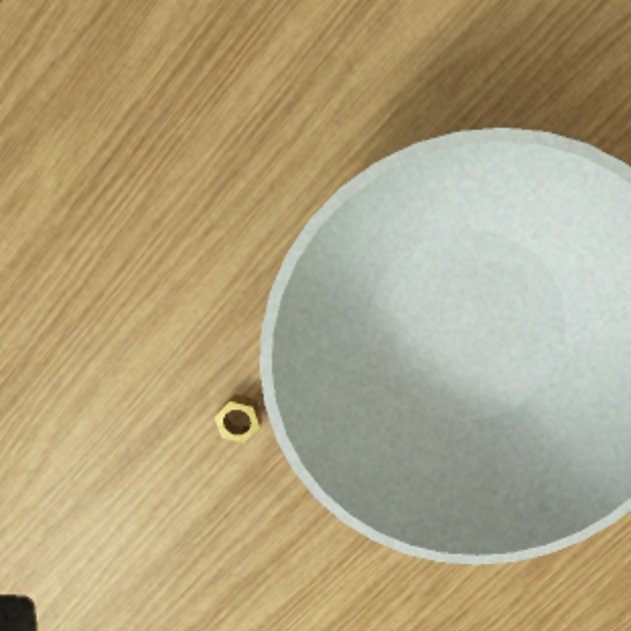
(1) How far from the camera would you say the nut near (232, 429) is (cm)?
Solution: 20.8 cm
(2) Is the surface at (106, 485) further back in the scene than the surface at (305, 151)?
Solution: yes
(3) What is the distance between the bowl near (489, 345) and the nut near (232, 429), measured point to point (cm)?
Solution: 8.7 cm
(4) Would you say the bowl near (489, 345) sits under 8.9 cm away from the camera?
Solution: no
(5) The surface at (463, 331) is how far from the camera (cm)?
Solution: 19.4 cm
